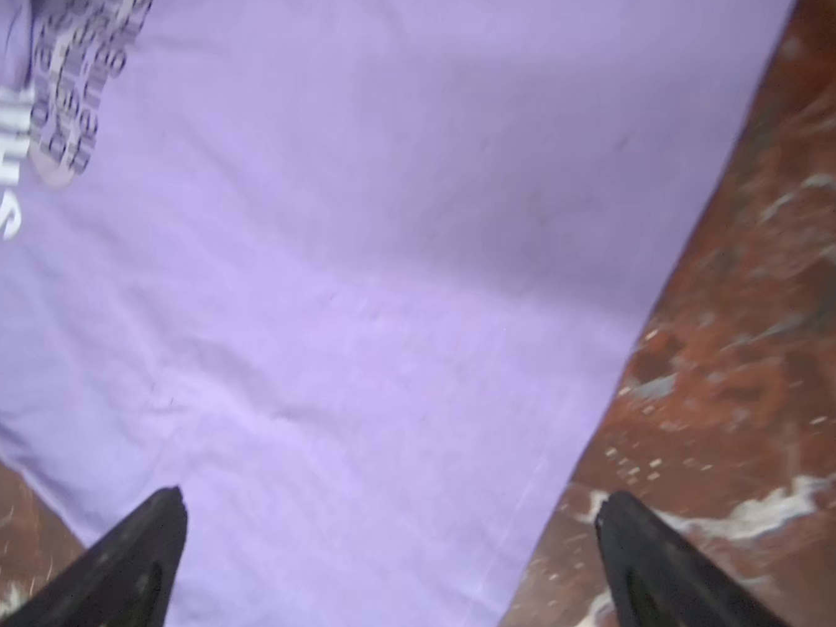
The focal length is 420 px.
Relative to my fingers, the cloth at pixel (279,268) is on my left.
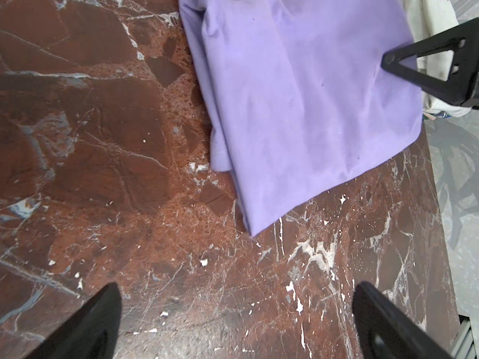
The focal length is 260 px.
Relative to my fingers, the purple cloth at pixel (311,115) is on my right.
